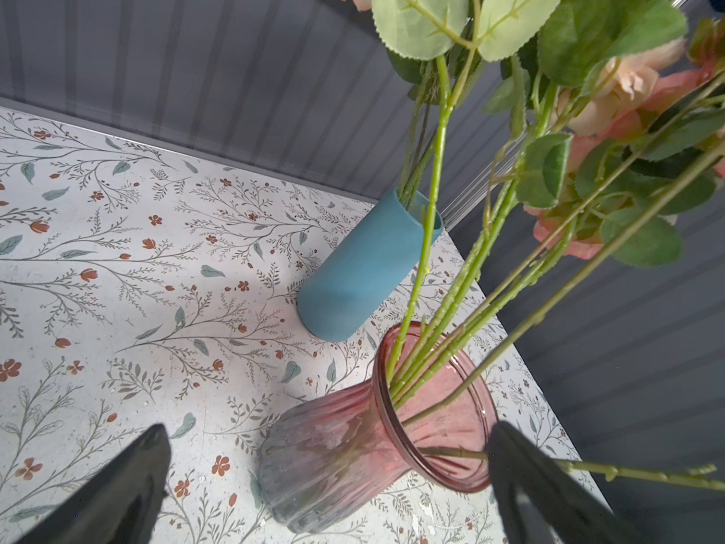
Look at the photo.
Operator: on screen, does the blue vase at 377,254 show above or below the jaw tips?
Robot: above
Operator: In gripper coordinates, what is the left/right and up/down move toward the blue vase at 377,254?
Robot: right: 0.056 m, down: 0.073 m
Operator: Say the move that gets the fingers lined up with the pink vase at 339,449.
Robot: right: 0.009 m, down: 0.144 m
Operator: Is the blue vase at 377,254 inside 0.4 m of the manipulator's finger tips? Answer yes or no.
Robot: yes
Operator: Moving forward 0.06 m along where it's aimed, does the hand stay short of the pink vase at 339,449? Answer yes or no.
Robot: yes
